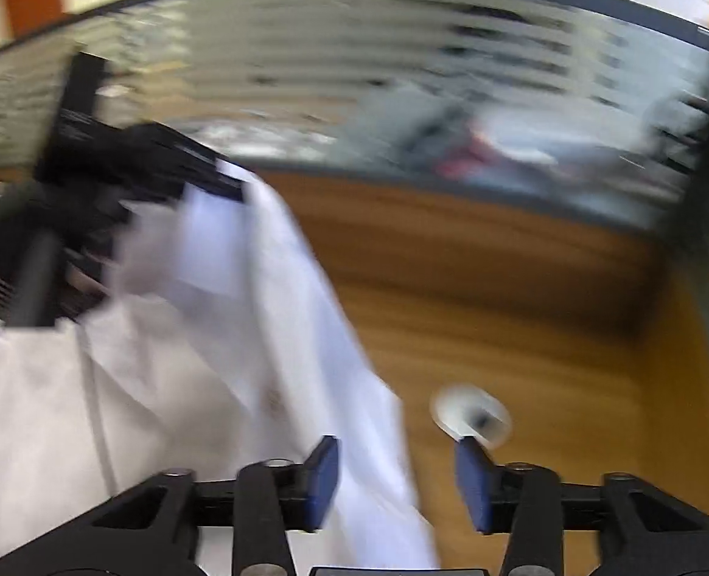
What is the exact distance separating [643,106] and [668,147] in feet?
0.15

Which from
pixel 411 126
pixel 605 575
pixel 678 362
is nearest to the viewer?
pixel 605 575

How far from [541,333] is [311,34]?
1.284 feet

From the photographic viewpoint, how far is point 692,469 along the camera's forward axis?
0.27 metres

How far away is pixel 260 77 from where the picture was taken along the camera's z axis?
17.11 inches

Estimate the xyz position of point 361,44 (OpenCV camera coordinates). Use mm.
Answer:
(2, -227, 383)

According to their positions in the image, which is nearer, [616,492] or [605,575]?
[605,575]

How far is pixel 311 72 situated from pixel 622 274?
38.2cm

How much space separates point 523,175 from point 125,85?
47.7 centimetres

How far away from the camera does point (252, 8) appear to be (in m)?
0.38

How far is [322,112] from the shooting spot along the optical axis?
1.451 feet

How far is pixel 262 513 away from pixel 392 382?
14.33 inches

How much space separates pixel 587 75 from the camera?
0.33 meters

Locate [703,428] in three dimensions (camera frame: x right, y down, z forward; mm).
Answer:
(274, 104, 270)

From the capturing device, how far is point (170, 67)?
452 millimetres

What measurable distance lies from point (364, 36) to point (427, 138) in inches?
4.69

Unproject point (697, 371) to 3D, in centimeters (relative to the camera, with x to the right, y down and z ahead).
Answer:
(28.8, 6.4, 30.2)

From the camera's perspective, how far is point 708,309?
313 mm

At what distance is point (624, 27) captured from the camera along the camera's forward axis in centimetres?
28.5

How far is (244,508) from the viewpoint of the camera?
0.248ft

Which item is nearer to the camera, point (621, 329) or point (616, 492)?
point (616, 492)

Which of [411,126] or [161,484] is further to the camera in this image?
[411,126]

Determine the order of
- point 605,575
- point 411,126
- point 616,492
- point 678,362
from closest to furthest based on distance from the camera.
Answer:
point 605,575, point 616,492, point 678,362, point 411,126
